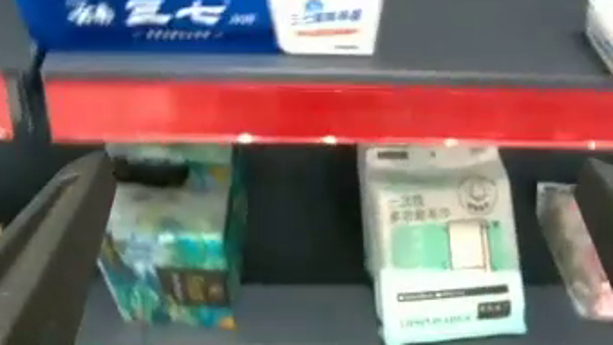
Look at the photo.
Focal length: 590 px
At what distance from the camera does point [187, 309] appear (centimeters)? Digits only.
66.6

Which is at less depth: point [447, 194] or point [458, 109]?
point [458, 109]

please estimate depth for point [447, 293]
In centimeters, please. Digits only.
69.8

Which of point [217, 214] and point [254, 37] is at the greater distance from the camera?
point [217, 214]

